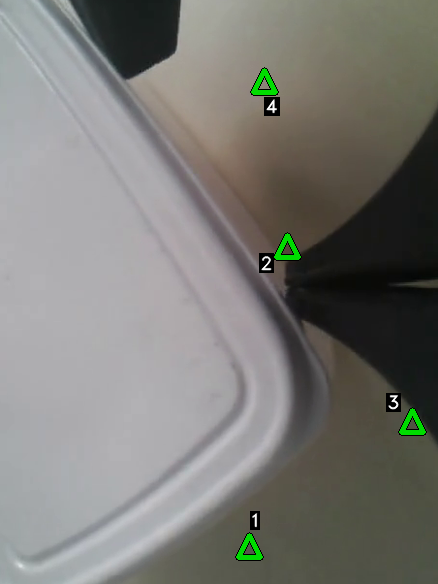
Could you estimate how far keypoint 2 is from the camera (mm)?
175
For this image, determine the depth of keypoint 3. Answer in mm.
153
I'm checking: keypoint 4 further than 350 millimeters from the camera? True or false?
false
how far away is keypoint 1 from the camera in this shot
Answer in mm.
175
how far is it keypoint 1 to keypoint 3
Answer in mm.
75
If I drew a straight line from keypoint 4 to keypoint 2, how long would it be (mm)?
63
